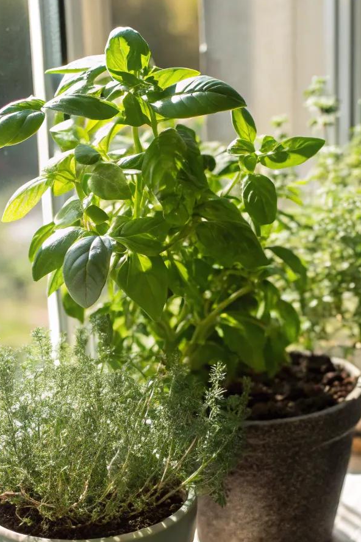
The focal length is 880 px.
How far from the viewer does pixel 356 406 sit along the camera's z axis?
93cm

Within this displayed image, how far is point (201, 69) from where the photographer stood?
1.37m

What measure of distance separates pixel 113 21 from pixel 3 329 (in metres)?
0.42

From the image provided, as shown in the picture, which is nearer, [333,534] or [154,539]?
[154,539]

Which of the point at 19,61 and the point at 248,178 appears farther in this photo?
the point at 19,61

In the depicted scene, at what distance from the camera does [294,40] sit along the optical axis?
61.4 inches

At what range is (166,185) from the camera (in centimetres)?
73

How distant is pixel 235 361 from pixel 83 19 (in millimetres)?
443

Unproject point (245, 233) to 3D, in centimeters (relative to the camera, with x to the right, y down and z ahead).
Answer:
(6, -3, 74)

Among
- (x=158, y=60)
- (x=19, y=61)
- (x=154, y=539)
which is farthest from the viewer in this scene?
(x=158, y=60)

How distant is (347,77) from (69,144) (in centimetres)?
99

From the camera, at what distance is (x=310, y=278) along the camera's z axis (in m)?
1.09

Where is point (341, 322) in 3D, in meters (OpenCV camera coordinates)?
(0.21, 0.07, 1.13)

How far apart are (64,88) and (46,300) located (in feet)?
1.24

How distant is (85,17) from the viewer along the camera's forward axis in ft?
3.40

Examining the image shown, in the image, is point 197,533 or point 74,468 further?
point 197,533

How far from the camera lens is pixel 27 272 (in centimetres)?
104

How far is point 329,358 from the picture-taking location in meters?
1.06

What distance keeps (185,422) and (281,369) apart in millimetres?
319

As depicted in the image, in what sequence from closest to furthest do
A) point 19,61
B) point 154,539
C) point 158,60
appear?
point 154,539, point 19,61, point 158,60

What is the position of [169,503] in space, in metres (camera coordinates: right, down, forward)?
(-0.01, 0.20, 0.76)

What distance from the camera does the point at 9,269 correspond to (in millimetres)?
1017

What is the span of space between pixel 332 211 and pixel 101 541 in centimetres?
57
